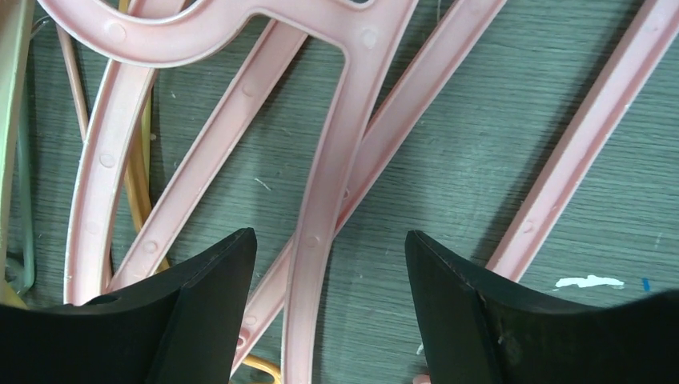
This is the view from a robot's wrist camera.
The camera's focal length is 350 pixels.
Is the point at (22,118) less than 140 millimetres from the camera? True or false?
false
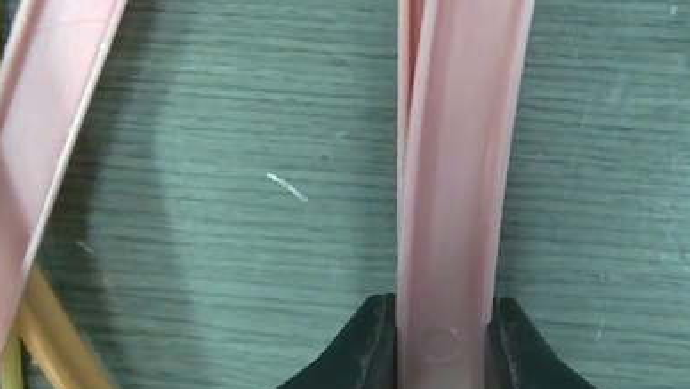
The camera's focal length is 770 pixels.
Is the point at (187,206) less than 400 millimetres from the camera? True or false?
true
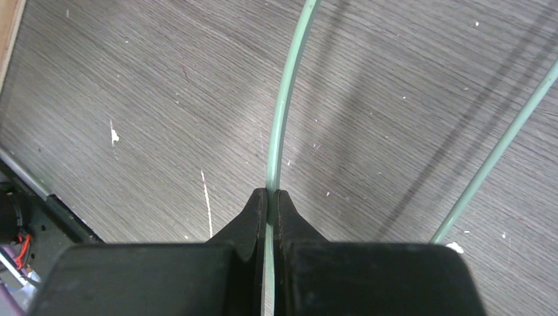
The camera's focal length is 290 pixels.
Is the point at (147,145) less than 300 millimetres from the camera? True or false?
true
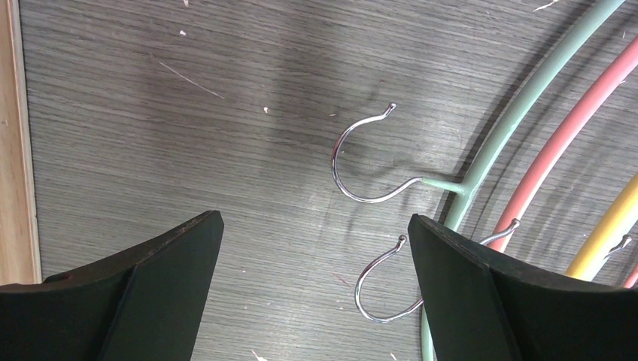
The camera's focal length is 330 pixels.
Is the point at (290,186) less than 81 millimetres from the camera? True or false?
false
